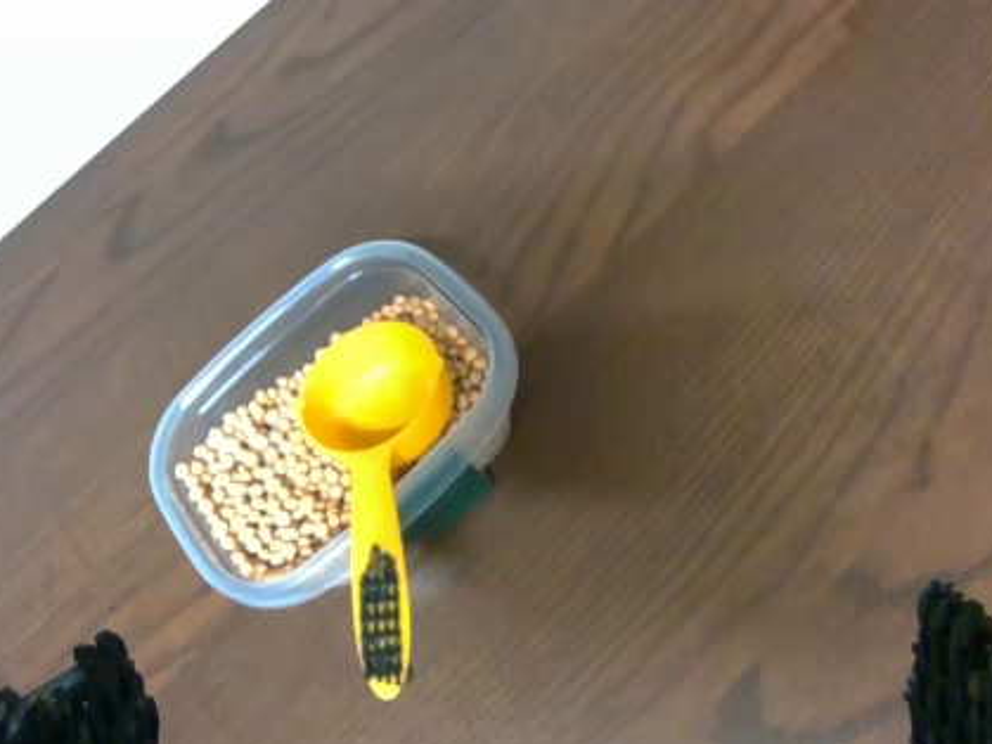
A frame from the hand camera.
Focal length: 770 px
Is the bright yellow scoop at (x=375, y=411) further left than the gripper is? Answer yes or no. yes
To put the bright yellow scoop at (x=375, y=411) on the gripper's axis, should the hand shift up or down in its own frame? Down.
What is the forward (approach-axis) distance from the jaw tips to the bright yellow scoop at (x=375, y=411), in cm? 23.1 centimeters forward.
